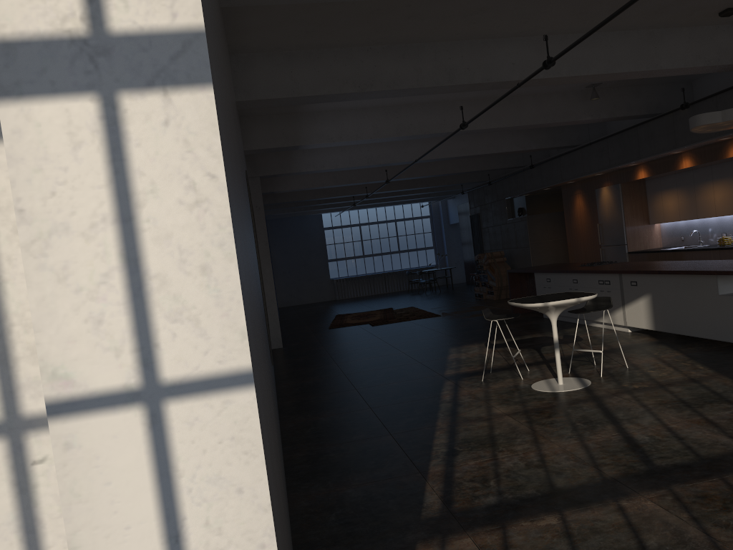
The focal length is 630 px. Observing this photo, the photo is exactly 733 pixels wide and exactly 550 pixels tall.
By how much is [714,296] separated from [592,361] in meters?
1.61

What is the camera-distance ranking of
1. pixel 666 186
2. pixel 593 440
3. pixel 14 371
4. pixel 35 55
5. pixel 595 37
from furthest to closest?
pixel 666 186, pixel 595 37, pixel 593 440, pixel 14 371, pixel 35 55

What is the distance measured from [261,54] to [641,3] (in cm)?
417

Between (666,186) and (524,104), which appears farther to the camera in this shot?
(666,186)

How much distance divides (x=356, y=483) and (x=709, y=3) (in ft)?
21.4

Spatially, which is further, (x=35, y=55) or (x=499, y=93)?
(x=499, y=93)

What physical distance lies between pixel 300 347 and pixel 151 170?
37.5 feet

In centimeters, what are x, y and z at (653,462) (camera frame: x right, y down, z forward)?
(176, 118, 429)

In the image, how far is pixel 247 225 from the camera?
323cm

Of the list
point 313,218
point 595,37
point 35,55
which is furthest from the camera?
point 313,218

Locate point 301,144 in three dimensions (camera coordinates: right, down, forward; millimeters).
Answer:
(-1446, -2255, 9894)

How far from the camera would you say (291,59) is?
6974mm

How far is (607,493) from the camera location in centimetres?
390

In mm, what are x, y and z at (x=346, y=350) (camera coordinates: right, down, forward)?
(-847, 1104, 11345)

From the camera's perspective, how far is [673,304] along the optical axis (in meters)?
8.30

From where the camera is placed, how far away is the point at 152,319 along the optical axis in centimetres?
129

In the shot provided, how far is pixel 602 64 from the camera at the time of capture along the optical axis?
25.3 ft

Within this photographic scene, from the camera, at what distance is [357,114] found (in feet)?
33.0

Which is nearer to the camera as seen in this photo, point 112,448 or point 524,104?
point 112,448

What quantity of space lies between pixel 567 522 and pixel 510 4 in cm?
507

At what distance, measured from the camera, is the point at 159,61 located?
1.27 meters

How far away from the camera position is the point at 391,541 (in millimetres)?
3609

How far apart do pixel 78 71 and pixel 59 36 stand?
0.07 metres
